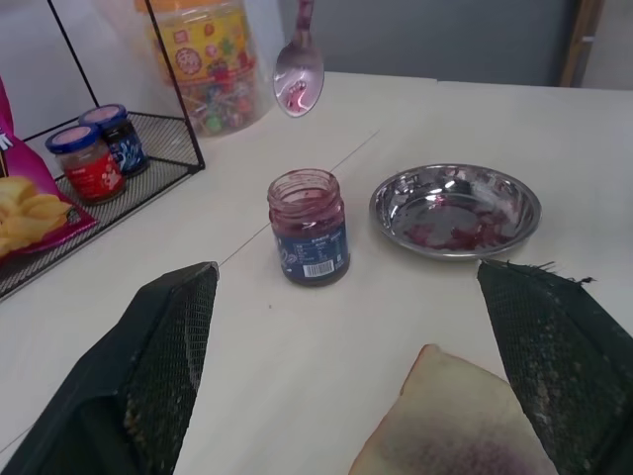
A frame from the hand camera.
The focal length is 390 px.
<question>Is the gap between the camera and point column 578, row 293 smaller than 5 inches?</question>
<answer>Yes.</answer>
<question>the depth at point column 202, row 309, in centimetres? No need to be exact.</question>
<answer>~9 centimetres.</answer>
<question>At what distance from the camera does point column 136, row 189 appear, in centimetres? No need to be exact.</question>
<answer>~51 centimetres.</answer>
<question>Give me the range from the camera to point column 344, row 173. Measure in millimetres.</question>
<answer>~464 millimetres.</answer>
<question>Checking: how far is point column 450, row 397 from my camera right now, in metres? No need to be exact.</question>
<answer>~0.22 metres.</answer>
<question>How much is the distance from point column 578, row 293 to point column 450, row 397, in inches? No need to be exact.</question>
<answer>~7 inches.</answer>
